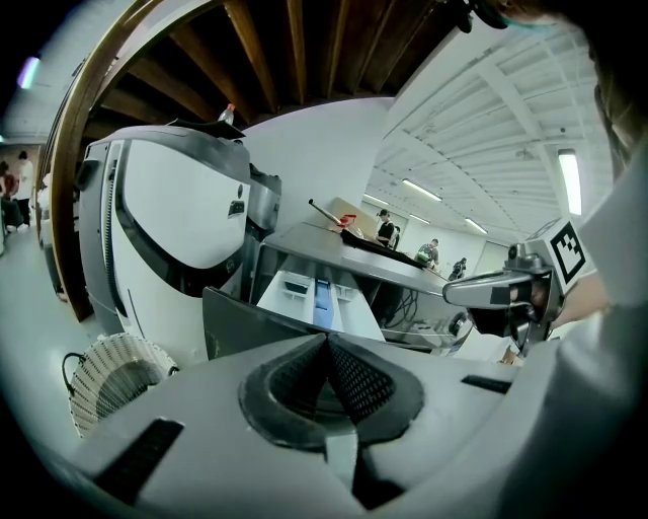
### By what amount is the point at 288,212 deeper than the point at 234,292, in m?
roughly 0.90 meters

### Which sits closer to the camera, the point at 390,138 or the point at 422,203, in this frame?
the point at 390,138

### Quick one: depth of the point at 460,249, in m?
roughly 4.08 meters

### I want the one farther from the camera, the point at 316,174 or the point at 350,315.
the point at 316,174

